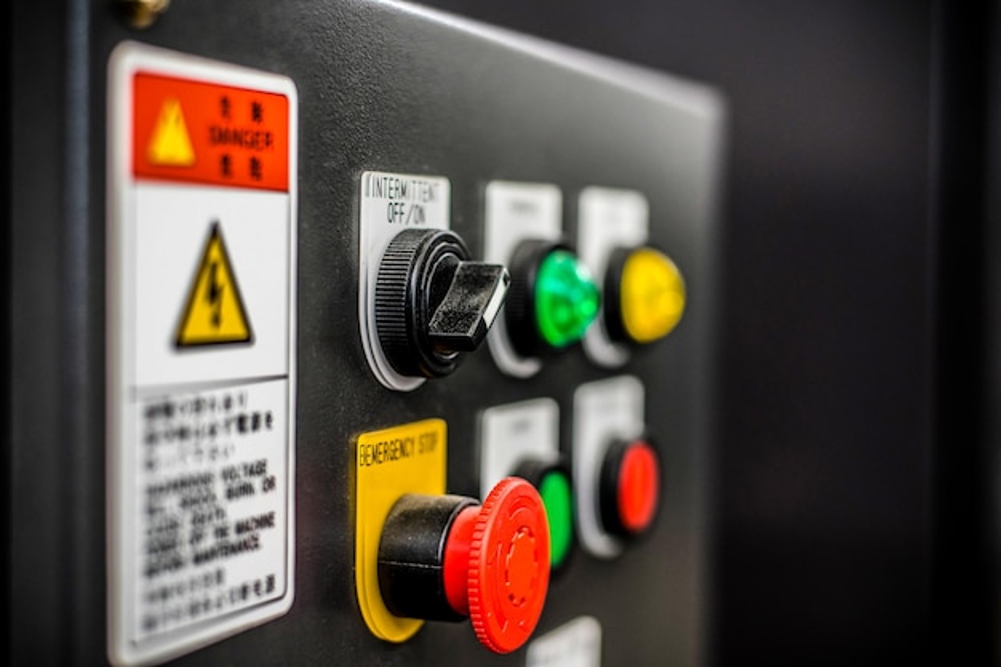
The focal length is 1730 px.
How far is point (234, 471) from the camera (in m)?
0.338
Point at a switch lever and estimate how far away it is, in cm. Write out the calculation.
Position in the image: (469, 307)
Endpoints: (442, 351), (496, 264)
Size in pixels = √((496 − 442)² + (351 − 264)²) = 102 px
Physical size ≈ 2.2 cm
Depth = focal length × physical size ÷ size in pixels = 1730 × 2.2 ÷ 102 = 37.3 cm
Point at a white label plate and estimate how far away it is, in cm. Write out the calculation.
Position in the image: (501, 245)
Endpoints: (507, 373), (523, 183)
Size in pixels = √((523 − 507)² + (373 − 183)²) = 191 px
Physical size ≈ 4.8 cm
Depth = focal length × physical size ÷ size in pixels = 1730 × 4.8 ÷ 191 = 43.5 cm
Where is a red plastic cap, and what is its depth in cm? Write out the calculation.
Position in the image: (509, 565)
Endpoints: (501, 651), (515, 479)
Size in pixels = √((515 − 501)² + (651 − 479)²) = 173 px
Physical size ≈ 3.8 cm
Depth = focal length × physical size ÷ size in pixels = 1730 × 3.8 ÷ 173 = 38.0 cm
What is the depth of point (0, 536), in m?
0.310
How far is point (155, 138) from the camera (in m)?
0.320
